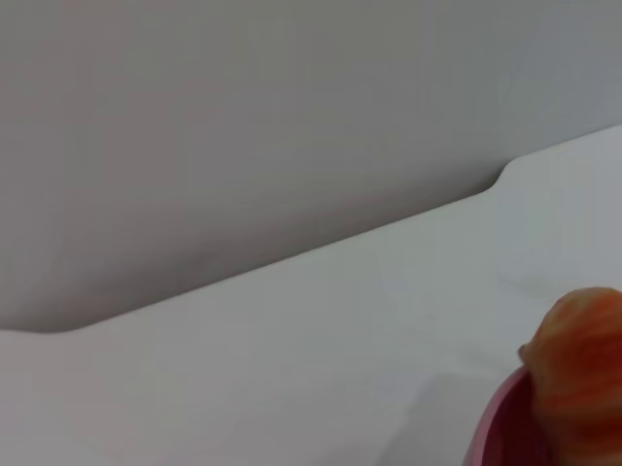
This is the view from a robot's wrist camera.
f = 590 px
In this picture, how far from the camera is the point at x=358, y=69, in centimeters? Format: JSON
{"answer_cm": 35.3}
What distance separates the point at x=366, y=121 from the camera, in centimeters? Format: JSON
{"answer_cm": 38.4}
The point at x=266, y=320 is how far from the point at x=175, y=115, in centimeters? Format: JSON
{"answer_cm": 13.3}
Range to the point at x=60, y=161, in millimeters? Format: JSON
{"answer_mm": 303}
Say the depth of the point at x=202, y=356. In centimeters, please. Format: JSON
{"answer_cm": 34.0}
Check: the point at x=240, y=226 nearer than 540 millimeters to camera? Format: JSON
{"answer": true}
